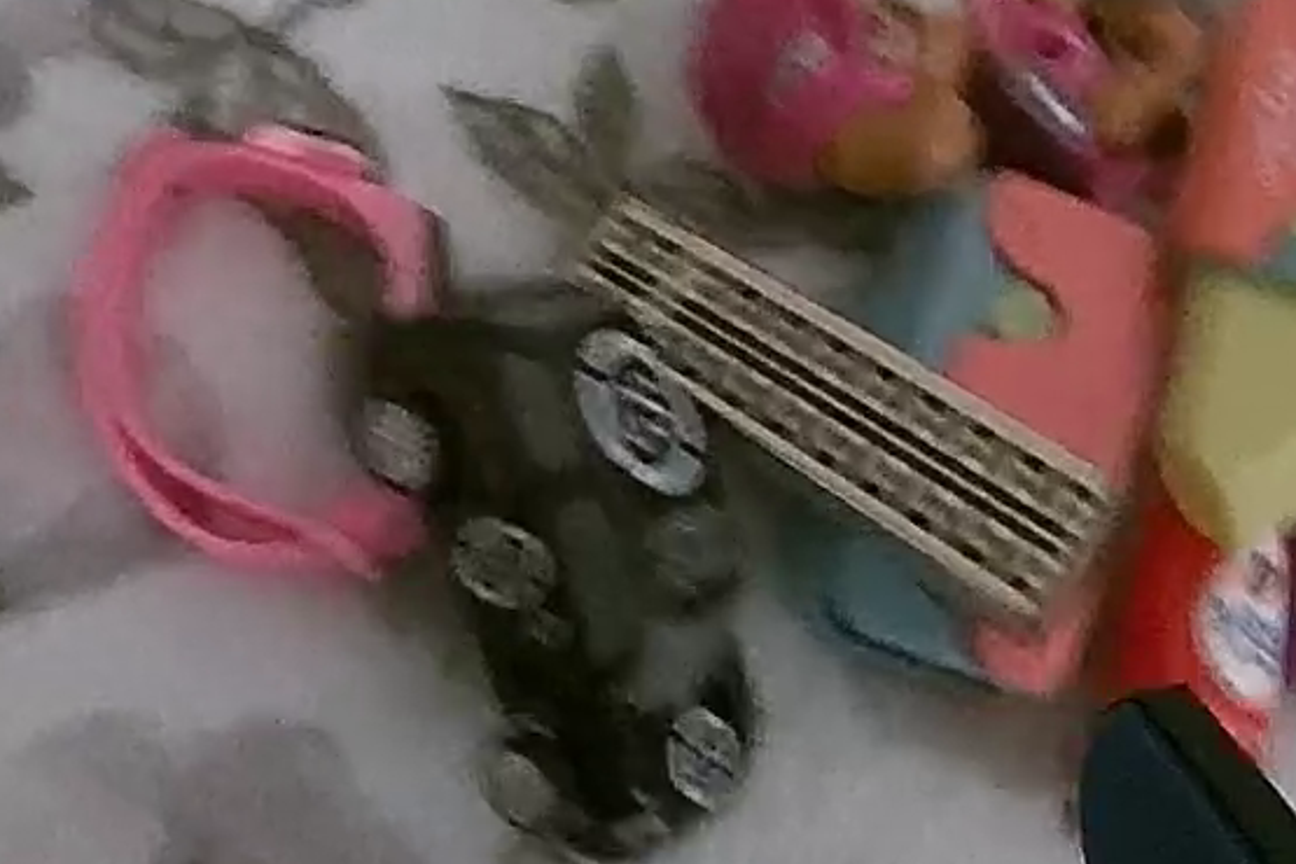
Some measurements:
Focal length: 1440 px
> Taking the black toy car as the fixed target, in which direction, right or left, must the pink watch travel within the frame?
A: left B: right
B: right
> Is the 6 centimeters opening of the gripper too small for the black toy car?
A: No B: Yes
A: No
> Which way, up or down in the image, would the black toy car have to slide to end up at the pink watch?
A: up B: down
A: up
